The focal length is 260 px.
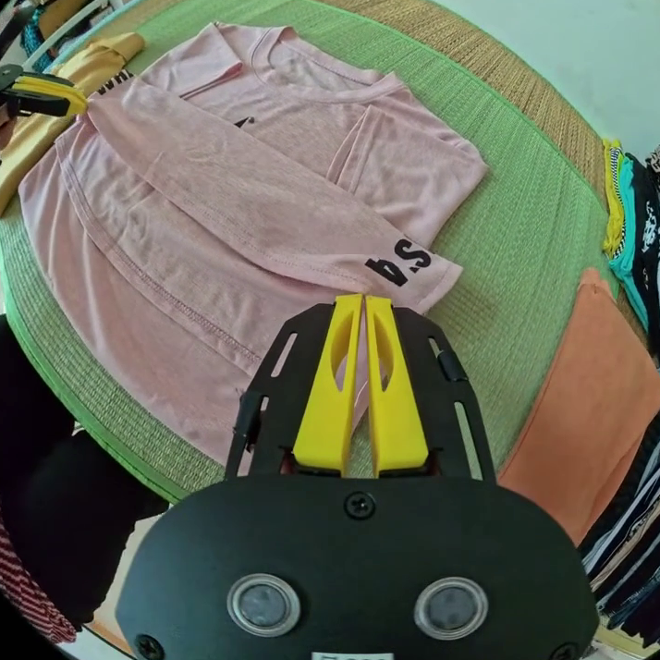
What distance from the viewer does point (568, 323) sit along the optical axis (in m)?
0.32

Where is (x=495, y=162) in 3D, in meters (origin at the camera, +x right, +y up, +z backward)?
(0.280, 0.288, -0.331)

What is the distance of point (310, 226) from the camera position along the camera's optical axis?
0.949 ft

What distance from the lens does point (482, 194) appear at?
0.33 meters

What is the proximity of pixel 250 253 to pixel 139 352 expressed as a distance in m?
0.18

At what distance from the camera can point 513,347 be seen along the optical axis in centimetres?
32.3

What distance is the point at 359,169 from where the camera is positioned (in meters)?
0.31

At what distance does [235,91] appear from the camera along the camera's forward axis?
0.978 feet

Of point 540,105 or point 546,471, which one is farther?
point 540,105

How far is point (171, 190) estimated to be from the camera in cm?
27.9

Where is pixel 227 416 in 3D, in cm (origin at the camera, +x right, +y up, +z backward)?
(-11.4, -9.6, -27.4)

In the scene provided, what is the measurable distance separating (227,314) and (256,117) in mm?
291

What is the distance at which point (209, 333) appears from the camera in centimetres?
28.1

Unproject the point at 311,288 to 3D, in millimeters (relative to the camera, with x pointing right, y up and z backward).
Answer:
(-21, 46, -291)

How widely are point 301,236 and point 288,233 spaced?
16 millimetres

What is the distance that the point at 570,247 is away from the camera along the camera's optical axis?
0.34 metres

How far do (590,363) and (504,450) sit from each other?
18.4cm

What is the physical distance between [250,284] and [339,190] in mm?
157

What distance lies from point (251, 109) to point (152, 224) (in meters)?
0.22
